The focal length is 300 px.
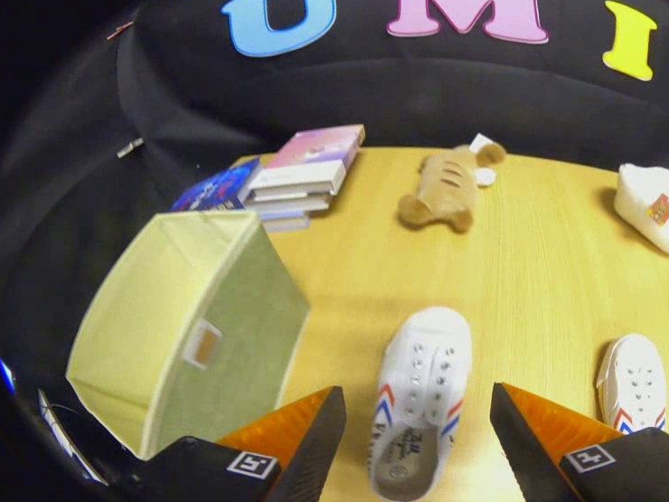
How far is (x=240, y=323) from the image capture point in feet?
0.863

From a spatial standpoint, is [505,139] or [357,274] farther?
[505,139]

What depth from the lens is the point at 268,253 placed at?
0.300m

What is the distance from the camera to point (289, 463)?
0.239ft

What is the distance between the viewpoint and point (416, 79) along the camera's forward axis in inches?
21.78

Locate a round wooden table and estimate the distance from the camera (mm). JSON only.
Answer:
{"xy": [538, 298], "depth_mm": 295}

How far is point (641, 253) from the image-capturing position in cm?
27.6

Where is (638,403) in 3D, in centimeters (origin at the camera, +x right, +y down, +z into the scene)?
(25.9, 15.9, 12.0)

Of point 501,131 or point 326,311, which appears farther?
point 501,131

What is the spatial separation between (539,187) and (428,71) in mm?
388

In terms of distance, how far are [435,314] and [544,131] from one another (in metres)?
0.625

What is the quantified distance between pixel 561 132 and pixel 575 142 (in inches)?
1.97

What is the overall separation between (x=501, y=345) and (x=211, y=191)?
64.3 cm

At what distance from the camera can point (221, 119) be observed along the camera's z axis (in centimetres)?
81.8

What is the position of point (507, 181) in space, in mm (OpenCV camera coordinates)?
(326, -166, 494)

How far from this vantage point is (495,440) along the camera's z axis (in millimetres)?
195

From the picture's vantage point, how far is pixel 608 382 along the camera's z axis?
0.535 feet

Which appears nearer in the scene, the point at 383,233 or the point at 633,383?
the point at 633,383
